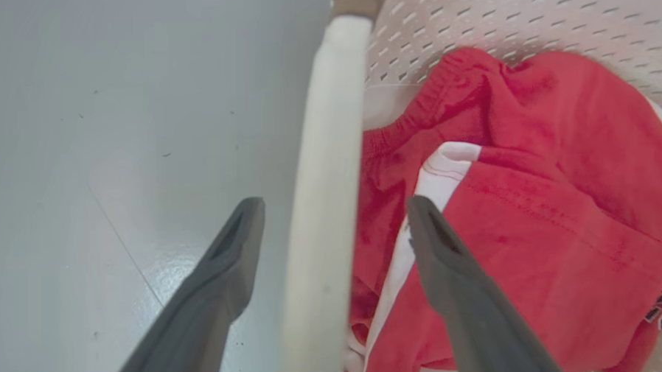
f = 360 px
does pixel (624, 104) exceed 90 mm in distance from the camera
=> Yes
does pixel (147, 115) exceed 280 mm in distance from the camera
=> No
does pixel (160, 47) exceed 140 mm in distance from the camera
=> Yes
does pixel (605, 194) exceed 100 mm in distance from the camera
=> Yes
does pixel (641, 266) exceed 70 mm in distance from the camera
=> Yes
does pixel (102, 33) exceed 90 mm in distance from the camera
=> Yes
